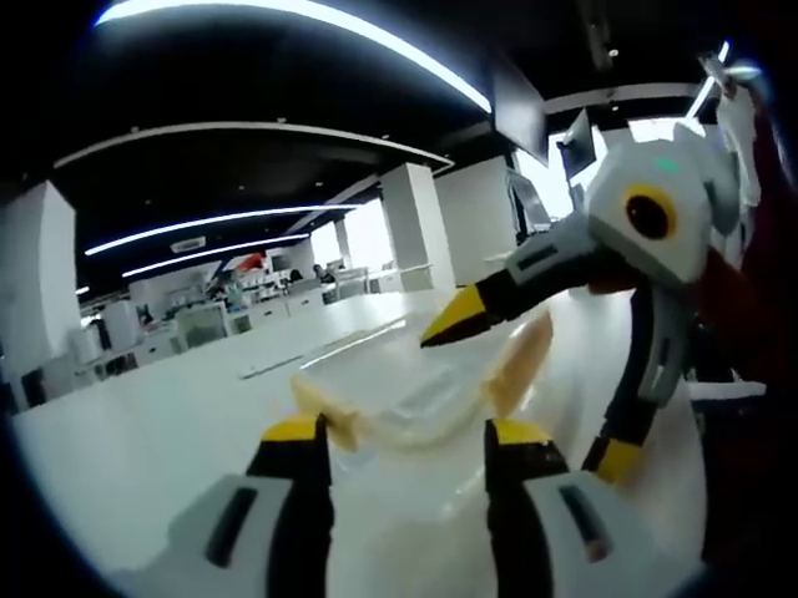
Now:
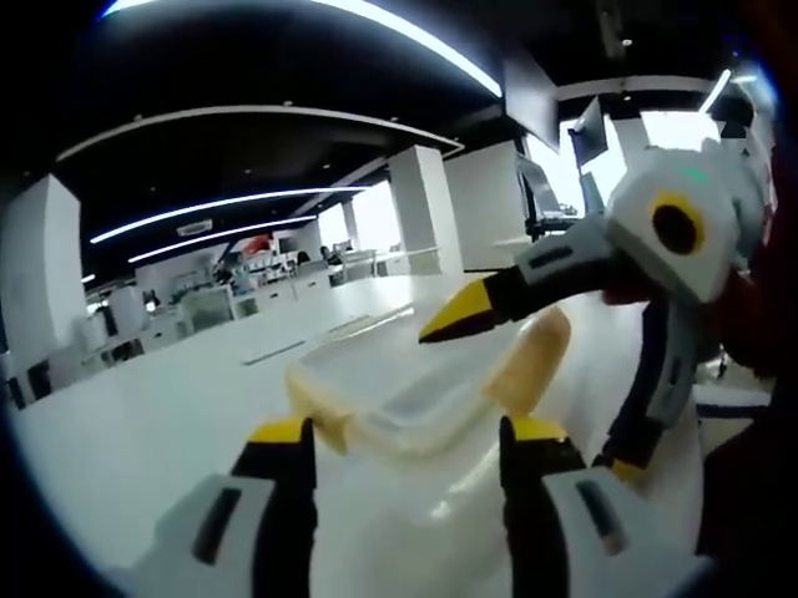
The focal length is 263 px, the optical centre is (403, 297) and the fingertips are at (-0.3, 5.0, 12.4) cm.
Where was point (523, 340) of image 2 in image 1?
[515, 341]
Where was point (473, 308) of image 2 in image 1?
[468, 311]
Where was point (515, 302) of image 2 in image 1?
[507, 303]
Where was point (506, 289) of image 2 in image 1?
[498, 292]
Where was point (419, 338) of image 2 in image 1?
[421, 342]
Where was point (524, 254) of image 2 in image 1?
[512, 257]
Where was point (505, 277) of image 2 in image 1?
[496, 279]
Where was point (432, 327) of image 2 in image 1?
[432, 330]
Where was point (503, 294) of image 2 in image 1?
[494, 296]
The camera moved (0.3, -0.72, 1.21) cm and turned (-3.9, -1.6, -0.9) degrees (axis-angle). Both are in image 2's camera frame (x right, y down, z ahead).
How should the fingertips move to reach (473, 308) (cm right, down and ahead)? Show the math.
Match in image 1: (468, 311)
Lens distortion: small
With the camera's turn undone = (468, 311) rotated by (3.9, 1.6, 0.9) degrees = (476, 294)
Parallax in y = 294 − 308 = -14 px
Pixels from centre = 294 − 297 = -3 px
Depth = (focal length × move down − pixels from centre × move ahead) ÷ parallax = (263 × (-0.72) − (-3) × 1.21) ÷ (-14) = (-189.36 − (-3.63)) ÷ (-14) = -185.73 ÷ (-14) = 13.3 cm
Right of the camera = (x − centre x) × depth ÷ focal length = (473 − 403) × 13.3 ÷ 263 = 3.5 cm
Down from the camera = (y − centre y) × depth ÷ focal length = (308 − 297) × 13.3 ÷ 263 = 0.6 cm
Offset = (right, down, depth) − fingertips = (3.5, 0.6, 13.3) − (-0.3, 5.0, 12.4) = (3.8, -4.4, 0.9) cm
If I closed now, would that point be between the fingertips? no
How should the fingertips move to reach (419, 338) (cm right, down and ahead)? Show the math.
Match in image 1: (421, 342)
Lens distortion: small
With the camera's turn undone = (421, 342) rotated by (3.9, 1.6, 0.9) degrees = (428, 324)
Parallax in y = 324 − 338 = -14 px
Pixels from centre = 324 − 297 = 27 px
Depth = (focal length × move down − pixels from centre × move ahead) ÷ parallax = (263 × (-0.72) − 27 × 1.21) ÷ (-14) = (-189.36 − 32.67) ÷ (-14) = -222.03 ÷ (-14) = 15.9 cm
Right of the camera = (x − centre x) × depth ÷ focal length = (419 − 403) × 15.9 ÷ 263 = 1.0 cm
Down from the camera = (y − centre y) × depth ÷ focal length = (338 − 297) × 15.9 ÷ 263 = 2.5 cm
Offset = (right, down, depth) − fingertips = (1.0, 2.5, 15.9) − (-0.3, 5.0, 12.4) = (1.3, -2.5, 3.5) cm
If I closed now, would that point be between the fingertips? no
